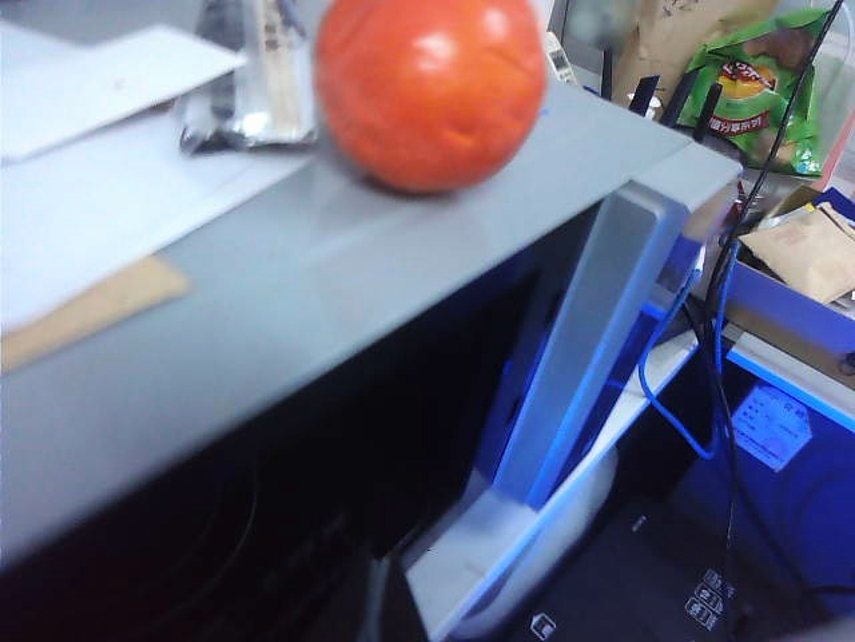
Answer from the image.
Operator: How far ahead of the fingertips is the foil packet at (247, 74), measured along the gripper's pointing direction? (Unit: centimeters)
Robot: around 20.3 cm
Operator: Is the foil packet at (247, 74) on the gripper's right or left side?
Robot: left
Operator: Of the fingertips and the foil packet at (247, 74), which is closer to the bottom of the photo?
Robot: the fingertips
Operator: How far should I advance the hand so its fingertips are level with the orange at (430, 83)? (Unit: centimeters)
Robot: around 11.8 cm
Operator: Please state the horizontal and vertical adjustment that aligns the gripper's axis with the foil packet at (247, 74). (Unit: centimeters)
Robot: left: 7.1 cm / up: 4.7 cm
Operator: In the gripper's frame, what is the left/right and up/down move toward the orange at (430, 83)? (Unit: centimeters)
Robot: right: 0.6 cm / up: 5.5 cm
